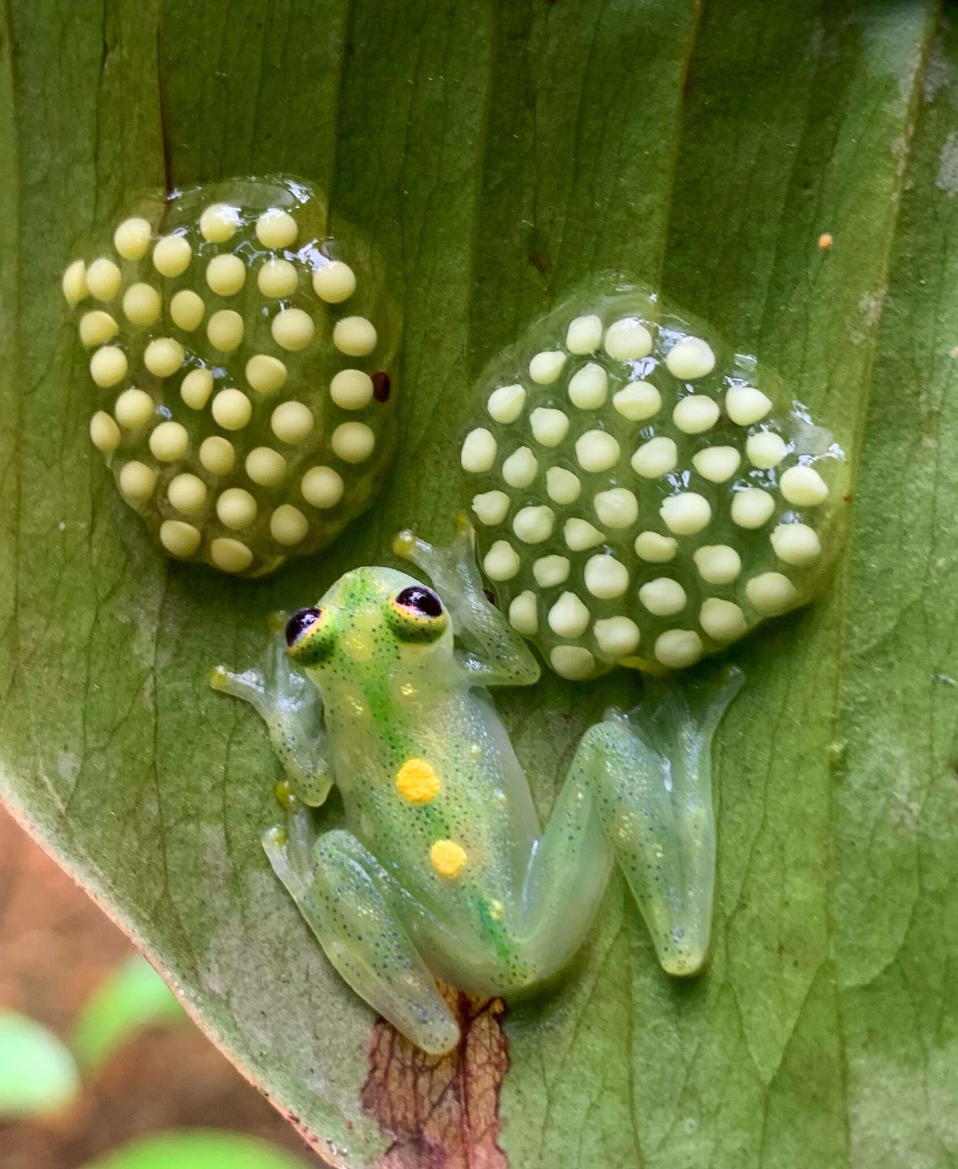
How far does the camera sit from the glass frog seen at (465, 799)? Approximately 8 centimeters.
